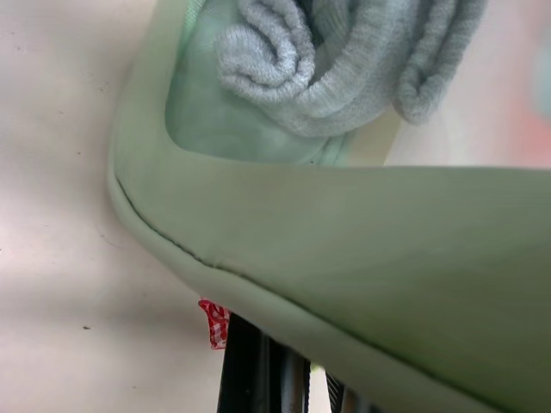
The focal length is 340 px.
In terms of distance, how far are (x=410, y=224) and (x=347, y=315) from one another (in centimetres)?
2.3

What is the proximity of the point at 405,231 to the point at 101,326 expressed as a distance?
119mm

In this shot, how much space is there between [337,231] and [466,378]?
0.036 m

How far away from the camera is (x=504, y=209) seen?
0.205 feet

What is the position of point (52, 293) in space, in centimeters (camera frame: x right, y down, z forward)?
(-7.8, 3.1, 11.9)

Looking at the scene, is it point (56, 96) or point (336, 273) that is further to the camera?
point (56, 96)

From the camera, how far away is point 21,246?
11.1 centimetres

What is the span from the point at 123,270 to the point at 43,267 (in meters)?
0.027

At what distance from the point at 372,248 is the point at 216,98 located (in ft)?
0.255

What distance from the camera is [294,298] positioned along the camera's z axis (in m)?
0.070

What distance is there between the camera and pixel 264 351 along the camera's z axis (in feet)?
0.214

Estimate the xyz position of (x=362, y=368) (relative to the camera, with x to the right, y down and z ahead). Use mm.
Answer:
(16, 28, 58)

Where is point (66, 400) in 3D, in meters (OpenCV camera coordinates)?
(-0.077, 0.072, 0.125)

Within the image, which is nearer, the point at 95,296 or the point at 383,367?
the point at 383,367

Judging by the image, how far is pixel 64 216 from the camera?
0.384 ft

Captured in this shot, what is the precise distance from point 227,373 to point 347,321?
0.081 ft

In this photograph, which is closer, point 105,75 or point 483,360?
point 483,360

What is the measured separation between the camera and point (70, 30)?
0.112m

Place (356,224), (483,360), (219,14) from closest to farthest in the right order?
1. (483,360)
2. (356,224)
3. (219,14)

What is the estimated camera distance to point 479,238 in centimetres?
6.1

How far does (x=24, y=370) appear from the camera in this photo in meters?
0.116

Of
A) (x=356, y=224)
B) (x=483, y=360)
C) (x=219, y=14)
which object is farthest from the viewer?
(x=219, y=14)

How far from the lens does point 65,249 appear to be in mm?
119
